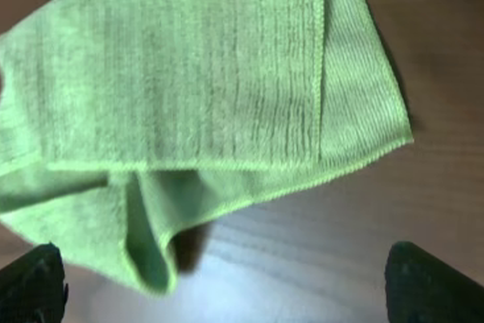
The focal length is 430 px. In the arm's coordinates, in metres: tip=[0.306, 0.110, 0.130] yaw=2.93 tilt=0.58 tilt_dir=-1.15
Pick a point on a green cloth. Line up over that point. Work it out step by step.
Green cloth: at (201, 95)
Where the gripper would land: (317, 192)
Gap right in the image ≈ -0.064 m
Gap up in the image ≈ 0.053 m
Image right, in the arm's axes = (cos(yaw), sin(yaw)) = (cos(2.93), sin(2.93)) = (-0.978, 0.210)
Image up, in the arm's axes = (-sin(yaw), cos(yaw)) = (-0.210, -0.978)
Move = gap right × image right + gap up × image up = -0.064 × (-0.978, 0.210) + 0.053 × (-0.210, -0.978) = (0.051, -0.065) m
Goal = tip + move = (0.306, 0.110) + (0.051, -0.065) = (0.357, 0.045) m
Distance to move = √(0.051² + (-0.065)²) = 0.083 m
Lined up before moving (within 0.02 m)? 0.083 ≥ 0.02, so no
